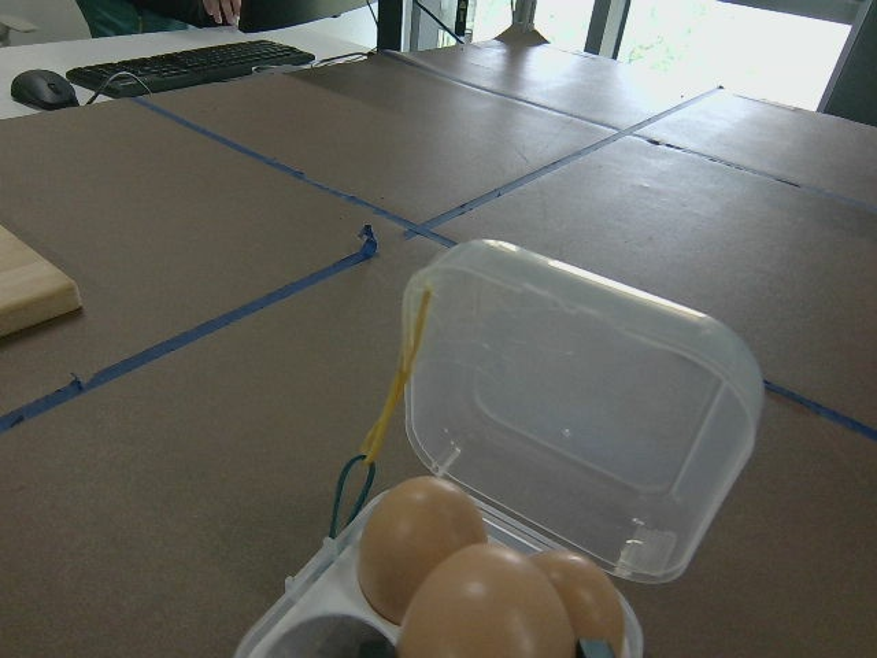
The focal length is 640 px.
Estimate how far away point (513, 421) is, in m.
0.214
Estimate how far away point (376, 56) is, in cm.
97.4
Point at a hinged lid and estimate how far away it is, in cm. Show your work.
Pixel: (576, 398)
Endpoints: (402, 351), (739, 473)
Size in pixels = sqrt((739 - 402)^2 + (473 - 351)^2) = 358 px
Real size: about 10.0 cm
Distance from the camera = focal length * real size / size in pixels = 640 * 10.0 / 358 = 17.9 cm
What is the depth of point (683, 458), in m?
0.190
